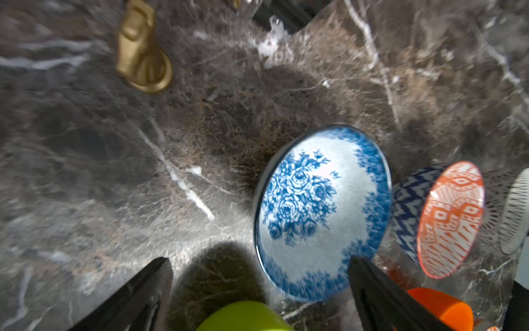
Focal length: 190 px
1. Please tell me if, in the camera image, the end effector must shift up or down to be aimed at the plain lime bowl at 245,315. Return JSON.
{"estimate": "down"}
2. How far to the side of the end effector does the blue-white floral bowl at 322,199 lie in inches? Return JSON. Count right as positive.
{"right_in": 2.3}
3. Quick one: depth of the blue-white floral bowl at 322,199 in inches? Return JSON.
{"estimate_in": 6.9}
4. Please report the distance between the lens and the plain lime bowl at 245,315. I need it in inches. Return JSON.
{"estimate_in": 5.4}
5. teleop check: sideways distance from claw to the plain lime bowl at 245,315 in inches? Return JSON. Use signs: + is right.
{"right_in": -0.4}
